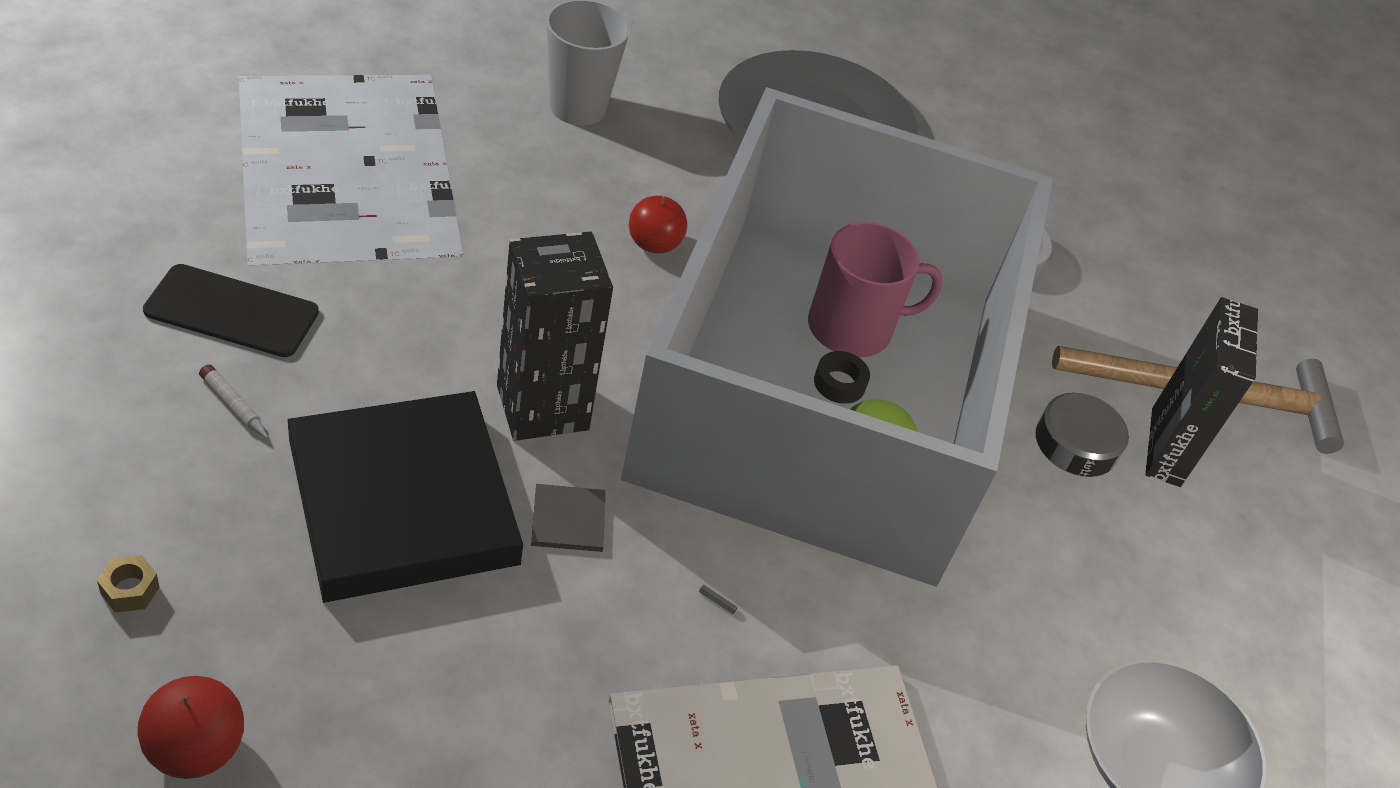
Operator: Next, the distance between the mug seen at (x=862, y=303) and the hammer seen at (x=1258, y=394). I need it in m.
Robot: Looks like 0.44 meters.
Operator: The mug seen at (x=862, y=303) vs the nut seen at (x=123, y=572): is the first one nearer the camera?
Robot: no
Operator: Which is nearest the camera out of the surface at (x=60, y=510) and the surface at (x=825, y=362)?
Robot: The surface at (x=60, y=510) is nearer.
